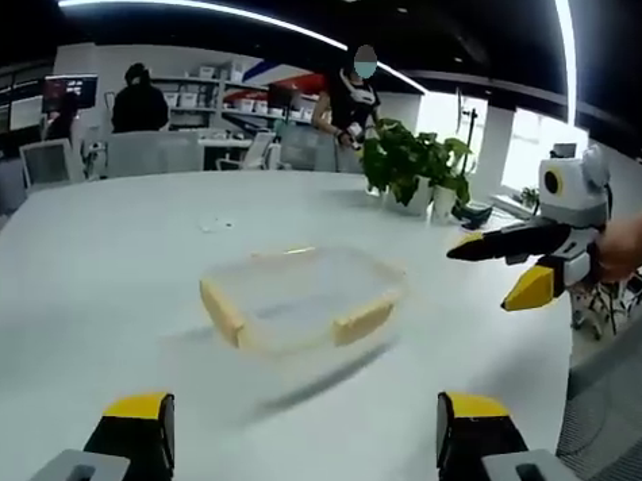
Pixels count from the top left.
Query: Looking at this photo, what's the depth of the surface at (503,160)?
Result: 470.9 centimeters
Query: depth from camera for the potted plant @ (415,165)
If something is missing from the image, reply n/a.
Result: 76.4 centimeters
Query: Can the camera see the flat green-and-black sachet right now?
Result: No
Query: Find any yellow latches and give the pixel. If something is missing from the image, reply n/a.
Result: (361,323)
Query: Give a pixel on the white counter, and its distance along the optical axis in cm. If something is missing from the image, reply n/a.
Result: (97,287), 26.7 centimeters
